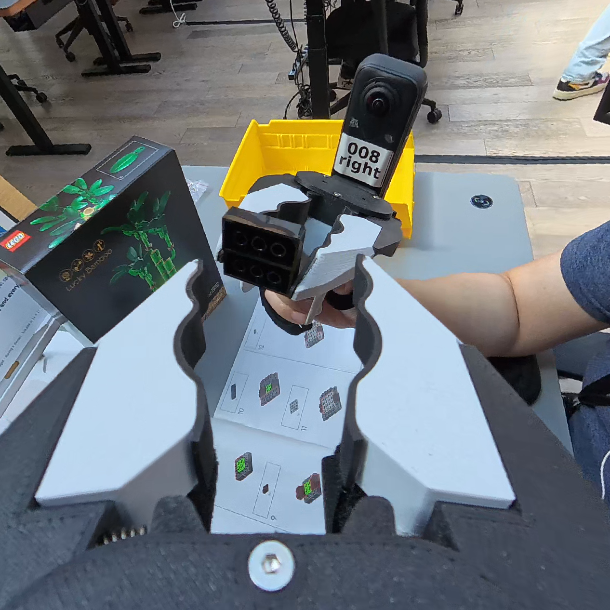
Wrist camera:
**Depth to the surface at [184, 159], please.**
That's 2128mm.

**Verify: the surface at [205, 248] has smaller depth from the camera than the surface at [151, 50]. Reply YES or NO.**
YES

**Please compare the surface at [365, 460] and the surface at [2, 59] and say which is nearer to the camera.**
The surface at [365, 460] is in front.

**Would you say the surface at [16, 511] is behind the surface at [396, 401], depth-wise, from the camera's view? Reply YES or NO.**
NO

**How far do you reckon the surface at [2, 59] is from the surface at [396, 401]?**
Looks like 4713mm.

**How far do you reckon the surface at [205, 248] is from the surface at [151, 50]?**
That's roughly 3455mm.

